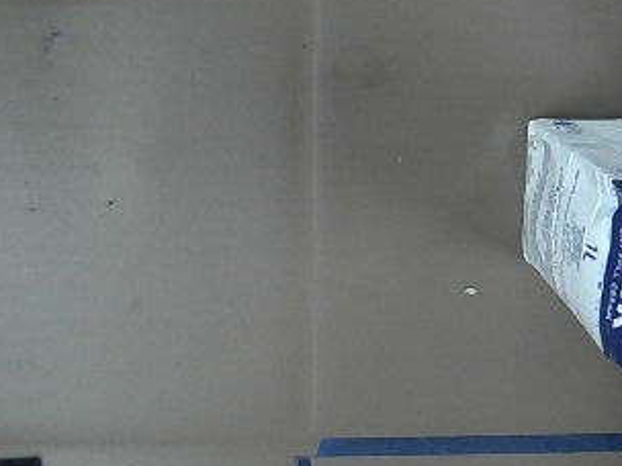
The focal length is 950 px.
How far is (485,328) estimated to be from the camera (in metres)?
0.477

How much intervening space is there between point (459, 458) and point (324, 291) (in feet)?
0.371

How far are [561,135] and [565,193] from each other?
0.037 meters

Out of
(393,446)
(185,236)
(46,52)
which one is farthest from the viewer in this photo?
(393,446)

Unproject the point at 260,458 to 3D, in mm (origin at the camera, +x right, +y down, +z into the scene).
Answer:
(-26, 113, 489)

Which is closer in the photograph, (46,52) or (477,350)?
(46,52)

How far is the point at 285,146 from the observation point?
0.443m

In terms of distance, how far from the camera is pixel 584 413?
49.4 centimetres

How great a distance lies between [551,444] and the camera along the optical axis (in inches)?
19.57

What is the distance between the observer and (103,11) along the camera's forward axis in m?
0.419

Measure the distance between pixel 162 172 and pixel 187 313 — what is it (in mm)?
71

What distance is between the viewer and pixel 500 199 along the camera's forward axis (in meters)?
0.458

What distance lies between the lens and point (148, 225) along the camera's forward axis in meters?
0.450

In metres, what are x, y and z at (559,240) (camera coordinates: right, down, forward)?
(0.103, 0.002, 0.404)

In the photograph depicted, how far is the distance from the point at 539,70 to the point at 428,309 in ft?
0.414

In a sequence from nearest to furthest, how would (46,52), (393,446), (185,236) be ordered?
1. (46,52)
2. (185,236)
3. (393,446)

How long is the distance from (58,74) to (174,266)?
0.350 ft

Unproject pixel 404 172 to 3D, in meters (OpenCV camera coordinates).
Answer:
(0.044, -0.029, 0.451)

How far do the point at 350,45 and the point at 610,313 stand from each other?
0.165 meters

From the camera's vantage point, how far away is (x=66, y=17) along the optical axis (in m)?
0.419

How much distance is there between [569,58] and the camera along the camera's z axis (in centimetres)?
44.0

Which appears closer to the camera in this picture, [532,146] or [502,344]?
[532,146]

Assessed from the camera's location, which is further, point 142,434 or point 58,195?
point 142,434
